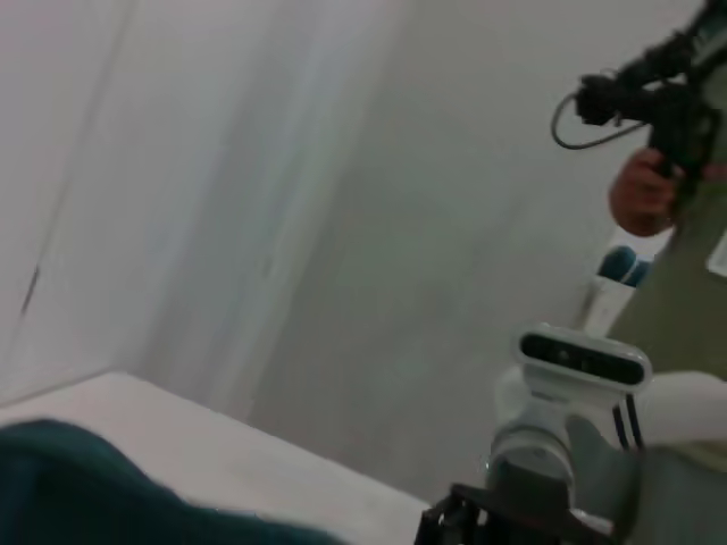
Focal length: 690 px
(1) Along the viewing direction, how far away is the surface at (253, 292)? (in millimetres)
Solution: 1280 mm
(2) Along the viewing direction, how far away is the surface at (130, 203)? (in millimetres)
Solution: 726 mm
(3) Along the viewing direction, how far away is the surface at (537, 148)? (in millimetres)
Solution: 1594 mm
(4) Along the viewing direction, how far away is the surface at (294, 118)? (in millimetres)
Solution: 1103 mm
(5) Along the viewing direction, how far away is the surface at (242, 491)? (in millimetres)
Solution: 709 mm
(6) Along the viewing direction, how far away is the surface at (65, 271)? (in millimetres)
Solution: 668 mm
